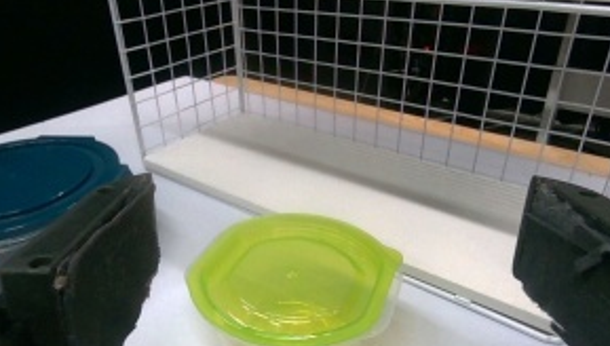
Does the camera see the spot at pixel (195, 315) at a greater distance than the spot at pixel (560, 157)? -> No
The spot at pixel (195, 315) to the spot at pixel (220, 271), how far? -> 7cm
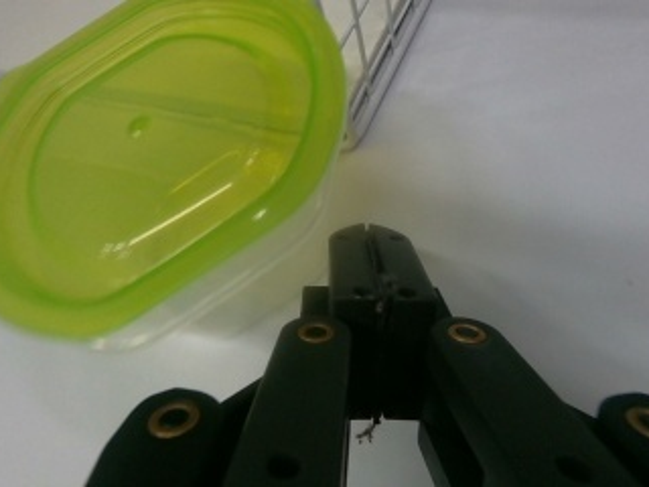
Does the camera see the spot at pixel (645, 272) at a greater distance than the spot at pixel (382, 216)? -> No
The spot at pixel (562, 287) to the spot at pixel (5, 327), how far? -> 20cm
